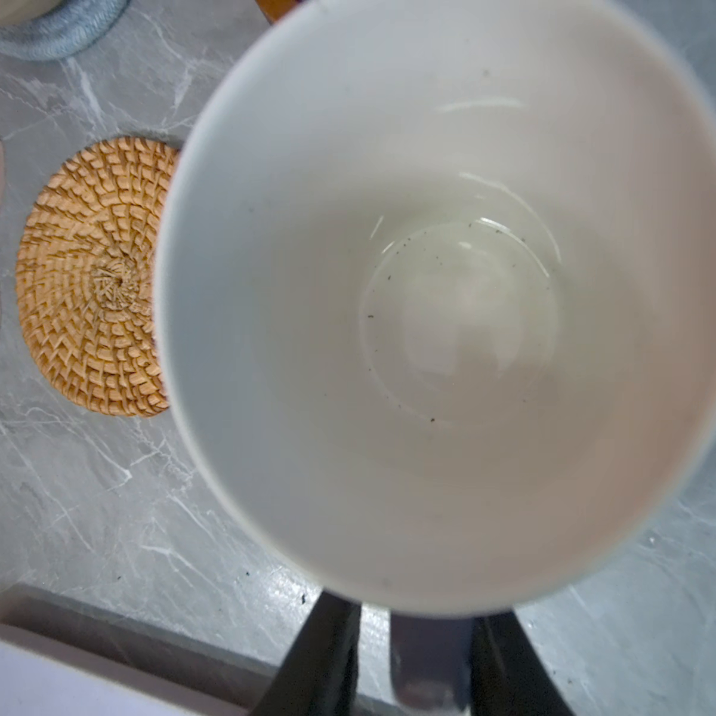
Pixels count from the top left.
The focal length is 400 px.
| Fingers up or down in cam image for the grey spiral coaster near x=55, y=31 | Up |
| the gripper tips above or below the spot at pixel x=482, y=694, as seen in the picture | Above |
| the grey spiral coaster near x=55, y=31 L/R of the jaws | Left |
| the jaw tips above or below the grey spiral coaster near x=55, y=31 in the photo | Below |
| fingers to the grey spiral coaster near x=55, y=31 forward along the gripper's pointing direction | 146 mm |
